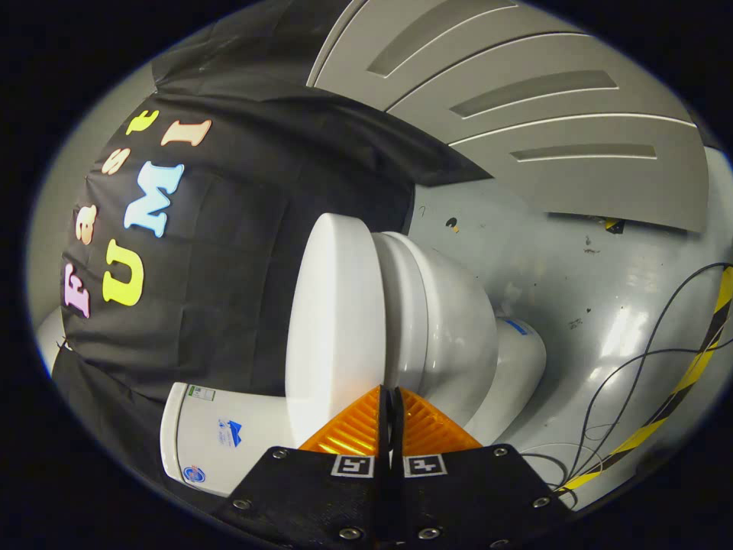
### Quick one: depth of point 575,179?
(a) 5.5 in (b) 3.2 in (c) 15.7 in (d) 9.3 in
(d) 9.3 in

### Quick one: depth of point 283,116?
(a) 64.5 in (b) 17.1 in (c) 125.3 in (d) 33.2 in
(d) 33.2 in

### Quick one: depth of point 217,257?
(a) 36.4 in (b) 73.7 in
(a) 36.4 in

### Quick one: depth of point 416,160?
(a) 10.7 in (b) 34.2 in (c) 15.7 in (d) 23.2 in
(b) 34.2 in

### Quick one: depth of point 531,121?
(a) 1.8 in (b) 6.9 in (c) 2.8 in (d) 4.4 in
(b) 6.9 in

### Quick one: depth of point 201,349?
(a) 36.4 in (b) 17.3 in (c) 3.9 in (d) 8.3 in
(a) 36.4 in

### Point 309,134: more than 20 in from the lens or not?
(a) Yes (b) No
(a) Yes

